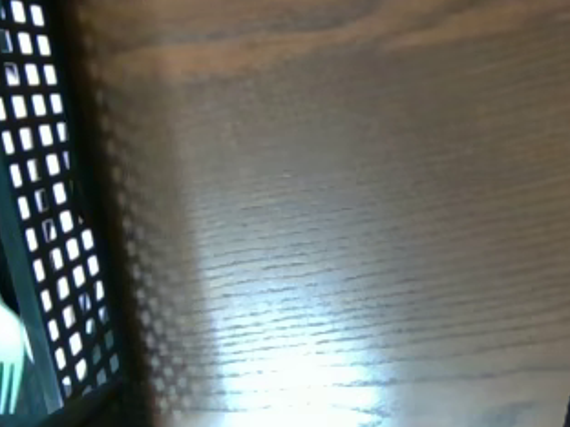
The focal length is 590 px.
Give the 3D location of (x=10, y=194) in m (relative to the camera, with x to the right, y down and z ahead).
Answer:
(-0.095, -0.007, 0.217)

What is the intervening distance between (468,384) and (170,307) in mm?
155

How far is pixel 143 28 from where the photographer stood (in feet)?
0.914

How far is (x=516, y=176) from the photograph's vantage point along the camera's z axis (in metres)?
0.262

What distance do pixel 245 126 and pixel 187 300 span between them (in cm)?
9.3

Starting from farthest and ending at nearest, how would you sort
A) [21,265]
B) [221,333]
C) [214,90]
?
[221,333]
[214,90]
[21,265]

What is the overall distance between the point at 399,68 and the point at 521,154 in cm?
6.8

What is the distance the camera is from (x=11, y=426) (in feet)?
1.050

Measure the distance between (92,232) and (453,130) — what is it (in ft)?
0.570

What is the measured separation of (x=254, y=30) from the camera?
0.270m

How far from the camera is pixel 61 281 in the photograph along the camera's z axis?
249 millimetres

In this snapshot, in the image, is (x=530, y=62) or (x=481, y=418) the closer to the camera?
(x=530, y=62)

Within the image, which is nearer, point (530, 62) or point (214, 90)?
point (530, 62)

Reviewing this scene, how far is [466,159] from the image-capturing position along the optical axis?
0.869 feet

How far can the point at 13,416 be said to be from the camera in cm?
31.9

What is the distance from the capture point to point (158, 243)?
30.1 cm

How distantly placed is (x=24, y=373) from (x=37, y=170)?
123 millimetres

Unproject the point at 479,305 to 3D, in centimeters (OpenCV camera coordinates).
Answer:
(9.5, 4.5, 27.9)

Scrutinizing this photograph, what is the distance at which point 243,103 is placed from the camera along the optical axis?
27.8 centimetres

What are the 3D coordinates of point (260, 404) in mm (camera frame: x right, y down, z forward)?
(-12, 99, 312)

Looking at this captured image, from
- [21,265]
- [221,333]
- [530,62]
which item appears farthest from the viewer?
[221,333]

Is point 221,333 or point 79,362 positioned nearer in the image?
point 79,362

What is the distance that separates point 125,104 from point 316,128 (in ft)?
0.300
